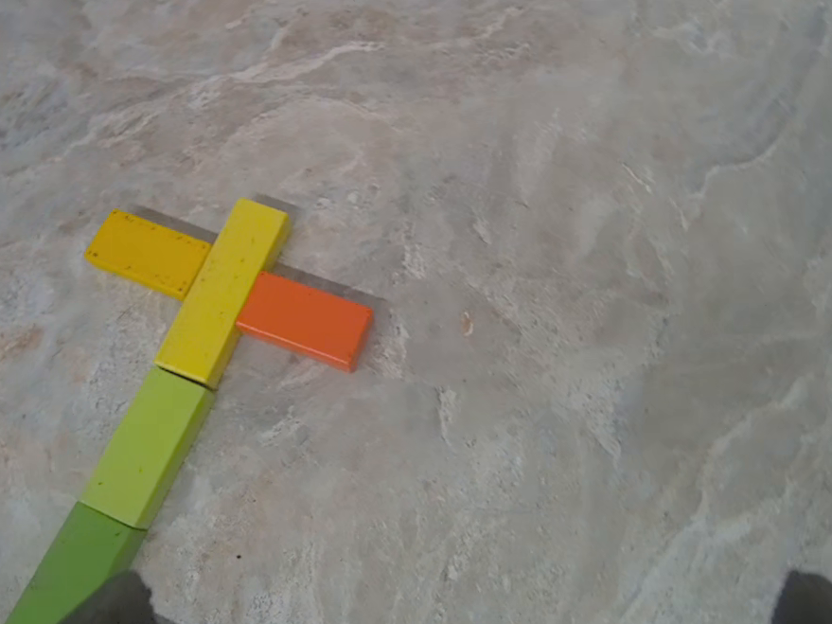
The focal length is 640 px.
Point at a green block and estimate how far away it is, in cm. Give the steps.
Pixel: (166, 415)
Opposite edges: (115, 430), (180, 464)
Apparent size = sqrt((180 - 115)**2 + (464 - 430)**2) = 73 px
Actual size ~ 3.4 cm
Distance from the camera = focal length * actual size / apparent size = 640 * 3.4 / 73 = 29.8 cm
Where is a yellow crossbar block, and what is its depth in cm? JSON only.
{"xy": [203, 332], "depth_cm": 31.4}
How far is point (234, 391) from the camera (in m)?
0.32
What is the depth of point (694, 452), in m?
0.30
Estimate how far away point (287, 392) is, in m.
0.32
